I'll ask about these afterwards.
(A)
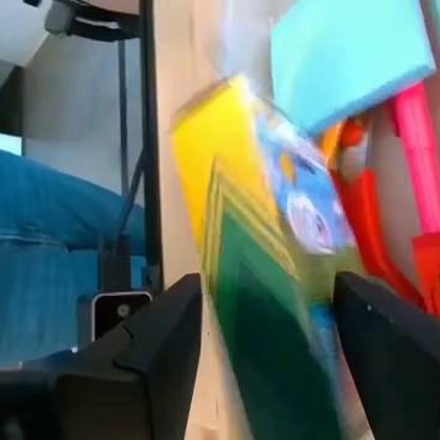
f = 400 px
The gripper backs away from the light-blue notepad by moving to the left.
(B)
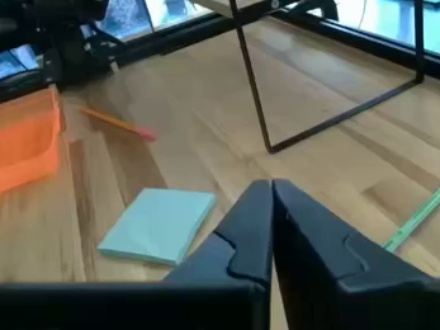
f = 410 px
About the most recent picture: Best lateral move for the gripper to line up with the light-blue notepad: left.
